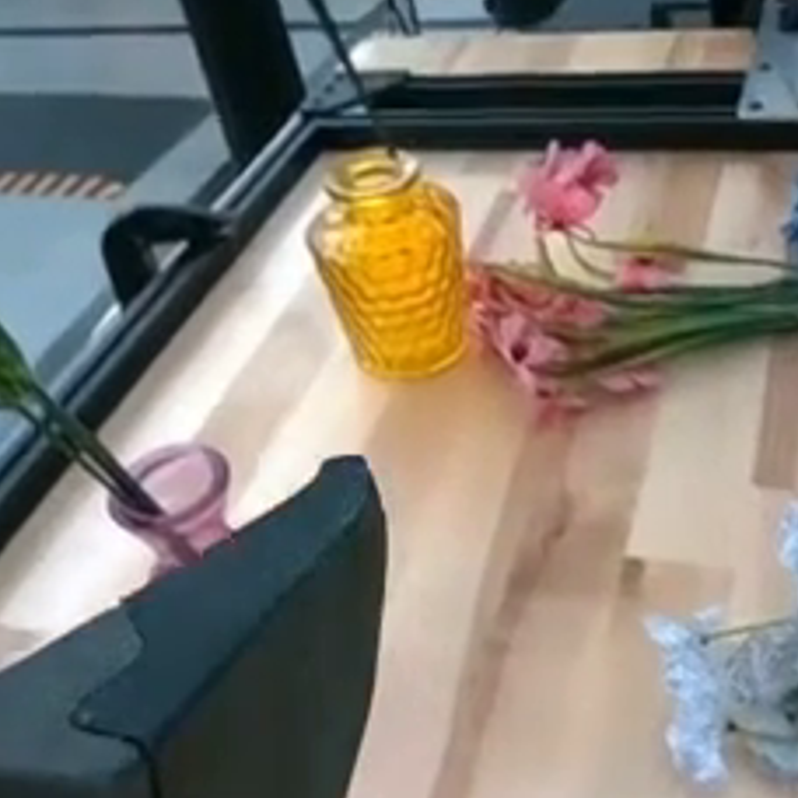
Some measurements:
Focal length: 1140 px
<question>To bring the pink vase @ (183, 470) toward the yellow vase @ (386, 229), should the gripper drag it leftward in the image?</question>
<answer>No</answer>
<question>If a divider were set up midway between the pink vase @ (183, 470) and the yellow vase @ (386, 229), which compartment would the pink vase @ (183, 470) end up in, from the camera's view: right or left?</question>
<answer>Left</answer>
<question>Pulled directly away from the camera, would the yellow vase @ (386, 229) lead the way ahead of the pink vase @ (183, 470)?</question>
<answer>Yes</answer>
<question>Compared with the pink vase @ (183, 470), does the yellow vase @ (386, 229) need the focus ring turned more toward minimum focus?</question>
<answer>No</answer>
